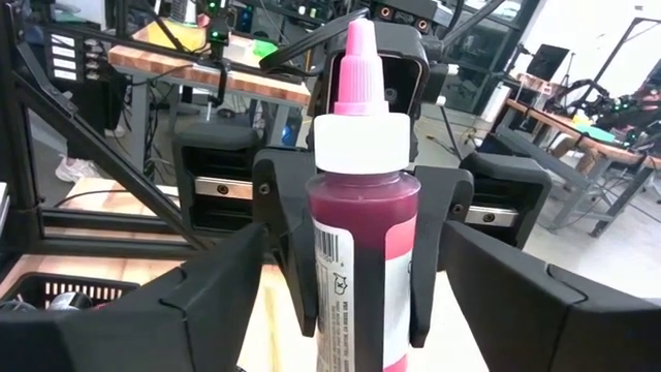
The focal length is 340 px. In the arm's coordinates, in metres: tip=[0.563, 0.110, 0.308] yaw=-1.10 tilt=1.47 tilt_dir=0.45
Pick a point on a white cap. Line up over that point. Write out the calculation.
White cap: pixel (362, 143)
Spot straight below the gripper: (362, 242)
Error right in the image ≈ -0.009 m
Error up in the image ≈ -0.005 m (measured parallel to the ground, though from here the point appears above the landing spot)
Image right, in the arm's axes = (cos(yaw), sin(yaw)) = (cos(-1.10), sin(-1.10)) = (0.454, -0.891)
Image up, in the arm's axes = (-sin(yaw), cos(yaw)) = (0.891, 0.454)
Move = error right × image right + error up × image up = -0.009 × (0.454, -0.891) + (-0.005) × (0.891, 0.454) = (-0.009, 0.006) m
Target = tip + move = (0.563, 0.110) + (-0.009, 0.006) = (0.554, 0.116) m
Distance to move = √((-0.009)² + 0.006²) = 0.011 m
Lined up already (within 0.02 m)? 0.011 < 0.02, so yes
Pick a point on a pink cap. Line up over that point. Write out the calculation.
Pink cap: pixel (362, 99)
Spot straight below the gripper: (362, 242)
Error right in the image ≈ -0.013 m
Error up in the image ≈ 0.002 m
Image right, in the arm's axes = (cos(yaw), sin(yaw)) = (cos(-1.10), sin(-1.10)) = (0.454, -0.891)
Image up, in the arm's axes = (-sin(yaw), cos(yaw)) = (0.891, 0.454)
Move = error right × image right + error up × image up = -0.013 × (0.454, -0.891) + 0.002 × (0.891, 0.454) = (-0.004, 0.012) m
Target = tip + move = (0.563, 0.110) + (-0.004, 0.012) = (0.559, 0.122) m
Distance to move = √((-0.004)² + 0.012²) = 0.013 m
Lined up already (within 0.02 m)? 0.013 < 0.02, so yes
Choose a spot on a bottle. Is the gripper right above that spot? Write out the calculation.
Bottle: pixel (364, 192)
Spot straight below the gripper: (362, 242)
Error right in the image ≈ -0.007 m
Error up in the image ≈ -0.009 m (measured parallel to the ground, though from here the point appears above the landing spot)
Image right, in the arm's axes = (cos(yaw), sin(yaw)) = (cos(-1.10), sin(-1.10)) = (0.454, -0.891)
Image up, in the arm's axes = (-sin(yaw), cos(yaw)) = (0.891, 0.454)
Move = error right × image right + error up × image up = -0.007 × (0.454, -0.891) + (-0.009) × (0.891, 0.454) = (-0.011, 0.002) m
Target = tip + move = (0.563, 0.110) + (-0.011, 0.002) = (0.552, 0.112) m
Distance to move = √((-0.011)² + 0.002²) = 0.011 m
Lined up (within 0.02 m)? 0.011 < 0.02, so yes
